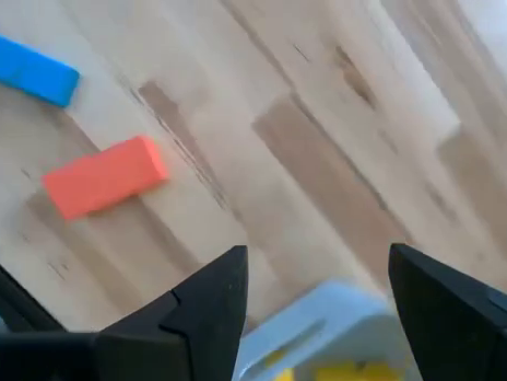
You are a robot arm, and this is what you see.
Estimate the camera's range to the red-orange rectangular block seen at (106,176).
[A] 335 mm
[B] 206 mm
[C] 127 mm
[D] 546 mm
B
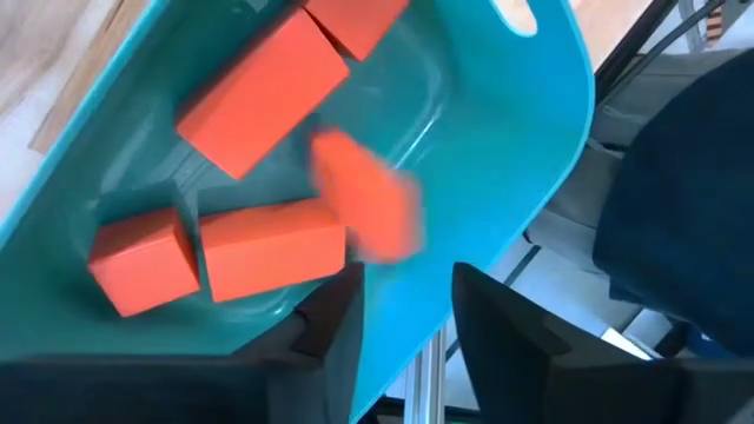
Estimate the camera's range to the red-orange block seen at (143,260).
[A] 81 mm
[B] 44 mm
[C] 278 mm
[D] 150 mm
D
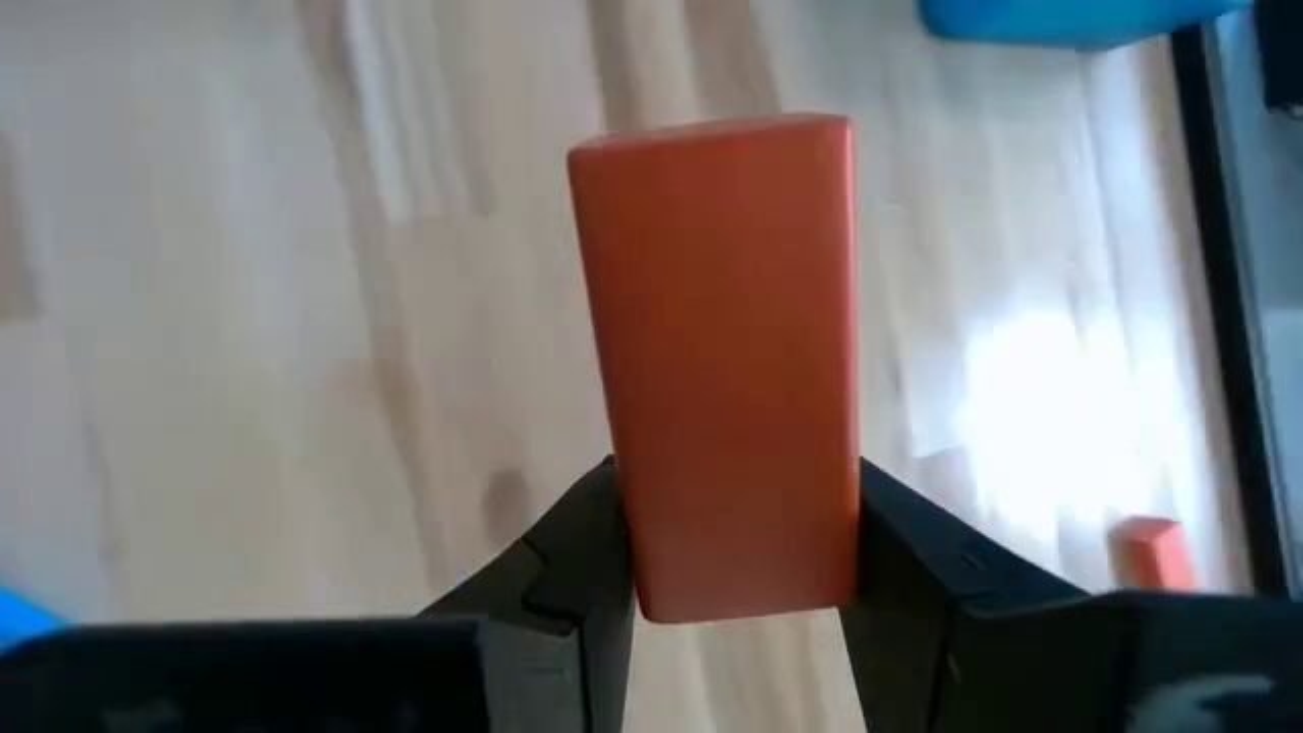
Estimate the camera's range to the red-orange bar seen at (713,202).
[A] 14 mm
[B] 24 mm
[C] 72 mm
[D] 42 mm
C
